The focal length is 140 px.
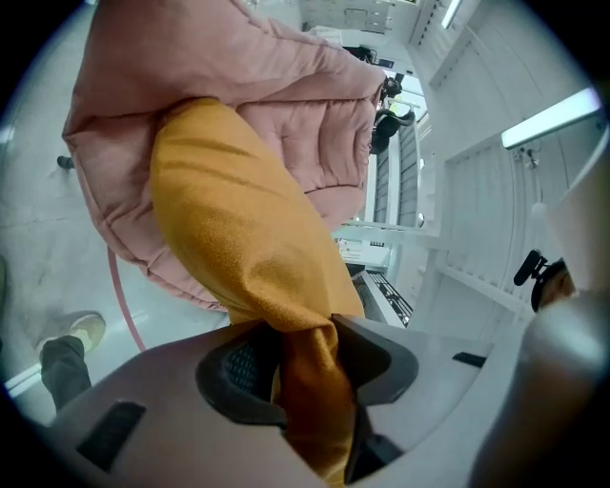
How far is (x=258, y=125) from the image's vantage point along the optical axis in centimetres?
34.3

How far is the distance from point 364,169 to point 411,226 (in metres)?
1.618

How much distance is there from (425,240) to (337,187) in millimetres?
2280

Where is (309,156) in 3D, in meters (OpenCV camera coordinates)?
(0.016, -0.336, 0.495)

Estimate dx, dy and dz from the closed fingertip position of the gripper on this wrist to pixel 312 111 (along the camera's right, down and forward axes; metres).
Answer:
(0.015, -0.482, 0.255)

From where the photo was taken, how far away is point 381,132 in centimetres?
74.8

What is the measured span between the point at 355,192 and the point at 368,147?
0.215 meters

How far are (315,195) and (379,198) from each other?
181.7 cm

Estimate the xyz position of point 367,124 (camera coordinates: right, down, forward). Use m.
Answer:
(0.231, -0.449, 0.416)

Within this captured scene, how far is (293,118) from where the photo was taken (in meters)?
0.366

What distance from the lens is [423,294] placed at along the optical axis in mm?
2121

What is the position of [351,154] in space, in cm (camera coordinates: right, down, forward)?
(18.3, -35.9, 50.1)

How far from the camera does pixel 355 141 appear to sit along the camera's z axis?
0.466 metres

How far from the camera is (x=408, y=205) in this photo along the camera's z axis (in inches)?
71.03

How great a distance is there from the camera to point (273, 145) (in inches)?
16.56

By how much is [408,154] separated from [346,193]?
7.279ft

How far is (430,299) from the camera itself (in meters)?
2.054

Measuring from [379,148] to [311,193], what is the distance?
2.494 ft

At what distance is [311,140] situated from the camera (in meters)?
0.452
